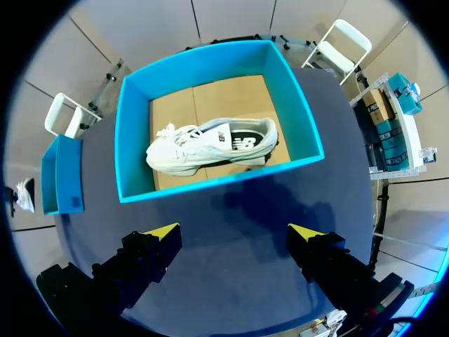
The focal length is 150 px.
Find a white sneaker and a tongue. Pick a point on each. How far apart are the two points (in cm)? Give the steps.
White sneaker: pixel (242, 142), depth ≈ 31.1 cm
Tongue: pixel (217, 137), depth ≈ 25.3 cm
Difference in the image plane ≈ 4.6 cm
Depth difference = 31.1 − 25.3 = 5.8 cm
Distance = √(difference in the image plane² + depth difference²) = √(4.6² + 5.8²) = 7.4 cm
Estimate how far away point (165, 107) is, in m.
0.362
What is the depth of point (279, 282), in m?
0.326
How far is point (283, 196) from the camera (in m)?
0.347
